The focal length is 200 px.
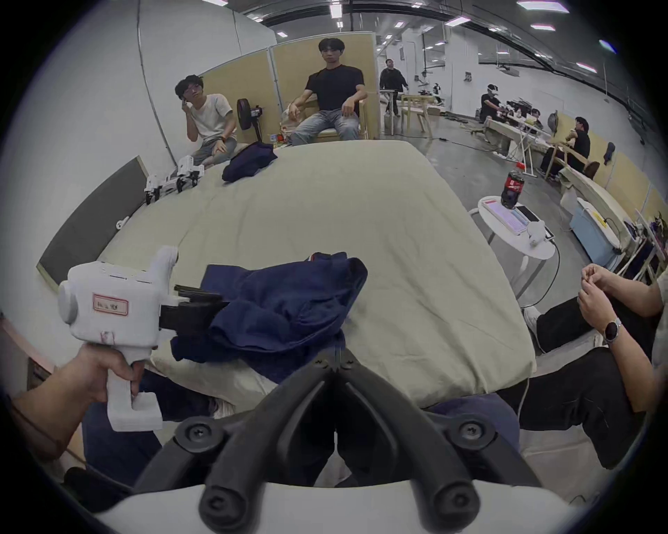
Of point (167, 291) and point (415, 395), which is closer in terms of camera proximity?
point (167, 291)

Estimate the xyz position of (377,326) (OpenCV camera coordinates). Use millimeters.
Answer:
(66, 90, 289)

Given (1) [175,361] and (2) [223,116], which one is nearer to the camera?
(1) [175,361]

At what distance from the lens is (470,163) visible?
6.008 feet

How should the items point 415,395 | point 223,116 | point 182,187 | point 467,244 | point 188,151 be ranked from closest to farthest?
point 415,395 < point 467,244 < point 182,187 < point 223,116 < point 188,151

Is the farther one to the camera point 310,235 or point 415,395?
point 310,235

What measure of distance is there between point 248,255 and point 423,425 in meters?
0.45

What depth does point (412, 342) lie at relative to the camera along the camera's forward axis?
0.26m

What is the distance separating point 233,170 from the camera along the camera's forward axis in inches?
29.11

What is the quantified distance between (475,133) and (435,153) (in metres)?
2.71

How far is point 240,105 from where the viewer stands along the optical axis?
1323 mm

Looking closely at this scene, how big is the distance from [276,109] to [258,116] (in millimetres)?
197

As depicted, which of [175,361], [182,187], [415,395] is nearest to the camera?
[415,395]

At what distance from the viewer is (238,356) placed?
0.26 metres

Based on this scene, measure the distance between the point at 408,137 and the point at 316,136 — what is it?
2.13m

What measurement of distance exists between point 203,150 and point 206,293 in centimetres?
177.4

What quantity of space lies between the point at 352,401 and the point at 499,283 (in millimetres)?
394

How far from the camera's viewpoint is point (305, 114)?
1.45 m

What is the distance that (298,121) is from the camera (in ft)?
4.15

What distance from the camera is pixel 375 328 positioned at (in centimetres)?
28.8

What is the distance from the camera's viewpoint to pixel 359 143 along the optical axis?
91.3 centimetres

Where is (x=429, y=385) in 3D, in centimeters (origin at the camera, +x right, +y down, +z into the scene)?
(13.3, 16.4, 22.3)

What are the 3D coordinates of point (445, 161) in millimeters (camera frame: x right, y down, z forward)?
(1299, -1238, 1858)
